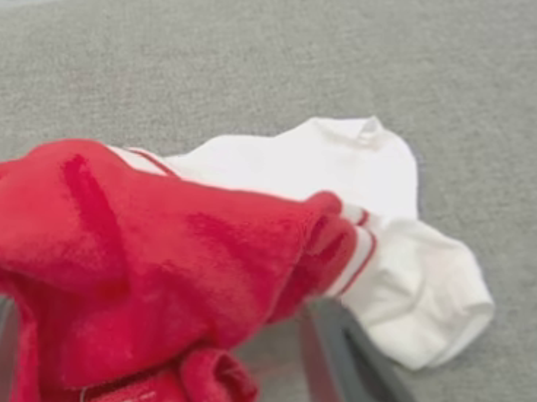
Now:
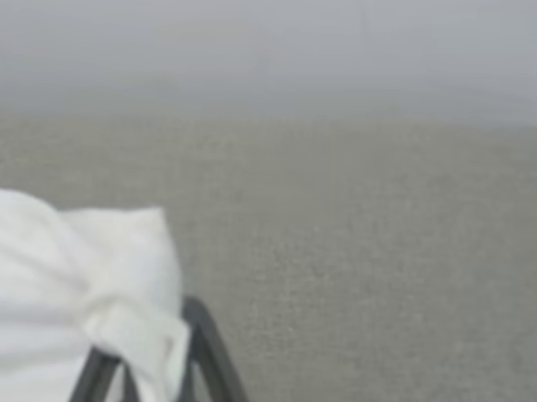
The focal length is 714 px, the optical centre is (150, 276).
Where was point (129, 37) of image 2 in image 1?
out of view
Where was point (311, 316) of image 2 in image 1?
[389, 48]
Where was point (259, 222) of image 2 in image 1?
[317, 3]
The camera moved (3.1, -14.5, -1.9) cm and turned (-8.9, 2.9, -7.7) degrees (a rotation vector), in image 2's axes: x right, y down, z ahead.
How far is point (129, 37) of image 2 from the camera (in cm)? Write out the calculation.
Match in image 1: out of view, so can't triangulate
Depth ≈ 52.1 cm
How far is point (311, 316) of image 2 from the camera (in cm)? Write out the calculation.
Match in image 1: (389, 48)
Lens distortion: small
Without the rotation = (389, 48) rotated by (8.9, -2.9, 7.7) degrees = (400, -42)
Shift in y = -42 - 316 = -358 px
Pixels from centre = -42 - 276 = -318 px
Depth = (focal length · move down - pixels from centre · move ahead) / shift = (714 · (-14.5) - (-318) · (-1.9)) / (-358) = (-10353 - 604.2) / (-358) = -10957.2 / (-358) = 30.6 cm
